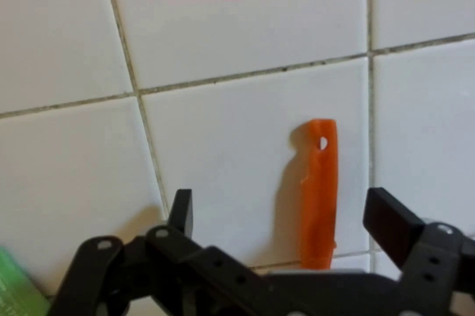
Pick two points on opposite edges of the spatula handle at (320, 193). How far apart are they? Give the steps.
Actual size ≈ 1.7 cm
Edge pixels: (301, 193), (336, 194)
Size in pixels = √((336 − 301)² + (194 − 193)²) = 35 px
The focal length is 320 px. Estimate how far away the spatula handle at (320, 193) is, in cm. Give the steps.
Depth = focal length × actual size / size in pixels = 320 × 1.7 / 35 = 15.5 cm
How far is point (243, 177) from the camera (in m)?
0.170
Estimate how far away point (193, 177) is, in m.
0.169
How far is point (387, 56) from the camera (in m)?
0.149
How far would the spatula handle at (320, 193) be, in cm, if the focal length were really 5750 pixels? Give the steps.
Depth = focal length × actual size / size in pixels = 5750 × 1.7 / 35 = 279.3 cm
